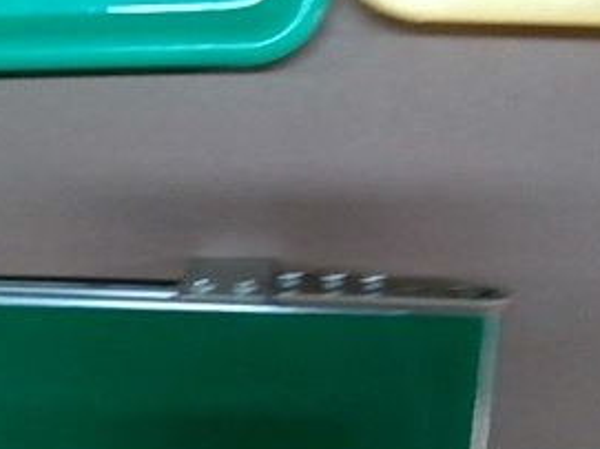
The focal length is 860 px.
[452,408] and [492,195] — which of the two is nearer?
[452,408]

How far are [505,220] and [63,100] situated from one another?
0.187 metres

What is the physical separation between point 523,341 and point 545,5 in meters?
0.135

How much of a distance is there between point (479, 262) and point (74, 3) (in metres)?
0.194

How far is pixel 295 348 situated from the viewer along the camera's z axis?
0.297 m

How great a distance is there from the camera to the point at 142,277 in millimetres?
364

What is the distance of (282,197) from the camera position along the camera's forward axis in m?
0.356

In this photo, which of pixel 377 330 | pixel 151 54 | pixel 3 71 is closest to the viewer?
pixel 377 330

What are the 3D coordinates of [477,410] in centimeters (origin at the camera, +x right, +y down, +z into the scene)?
(6.2, 6.6, 30.3)

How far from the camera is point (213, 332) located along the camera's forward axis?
296 mm

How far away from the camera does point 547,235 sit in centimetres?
35.6

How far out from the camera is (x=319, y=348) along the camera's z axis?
0.296m

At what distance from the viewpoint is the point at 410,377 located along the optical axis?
299mm

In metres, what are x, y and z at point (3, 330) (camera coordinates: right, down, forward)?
(-0.105, 0.038, 0.296)

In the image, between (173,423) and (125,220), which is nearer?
(173,423)

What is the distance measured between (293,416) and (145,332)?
0.060m

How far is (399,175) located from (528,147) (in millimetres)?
51

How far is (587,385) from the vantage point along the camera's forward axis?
0.367 m

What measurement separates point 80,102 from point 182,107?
0.042m

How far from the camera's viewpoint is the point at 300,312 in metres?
0.294

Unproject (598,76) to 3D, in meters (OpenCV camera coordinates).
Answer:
(0.115, -0.056, 0.345)

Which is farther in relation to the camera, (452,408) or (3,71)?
(3,71)

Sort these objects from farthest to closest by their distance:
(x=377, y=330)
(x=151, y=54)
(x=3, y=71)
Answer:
1. (x=3, y=71)
2. (x=151, y=54)
3. (x=377, y=330)
